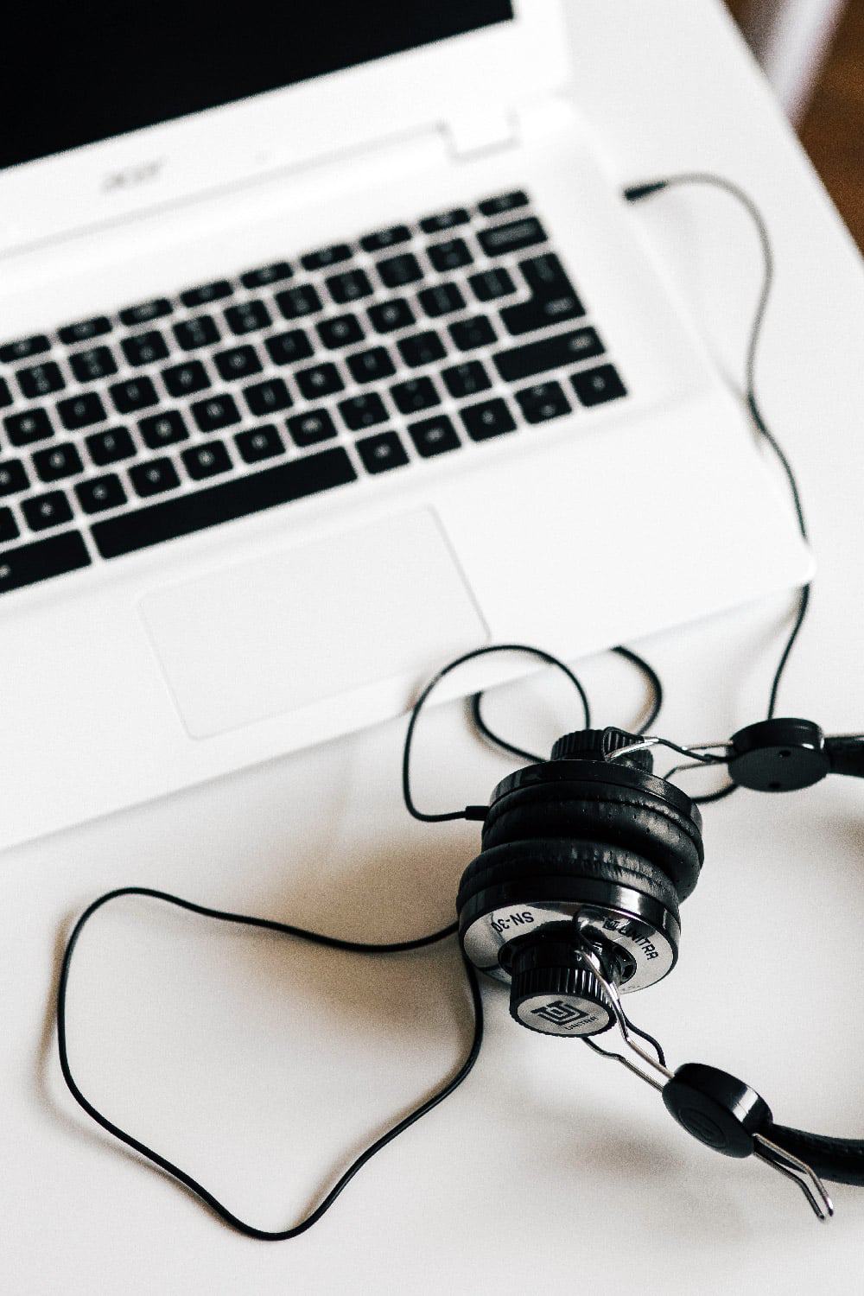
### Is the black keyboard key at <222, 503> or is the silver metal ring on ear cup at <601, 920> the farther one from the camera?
The black keyboard key

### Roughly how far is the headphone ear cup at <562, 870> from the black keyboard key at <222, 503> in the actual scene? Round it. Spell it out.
Seven inches

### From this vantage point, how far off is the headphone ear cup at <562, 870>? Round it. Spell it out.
Twenty-one inches

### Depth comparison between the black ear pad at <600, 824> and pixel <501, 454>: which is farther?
Pixel <501, 454>

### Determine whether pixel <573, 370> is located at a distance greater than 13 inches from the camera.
Yes

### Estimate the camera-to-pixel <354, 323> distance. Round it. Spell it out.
Twenty-six inches

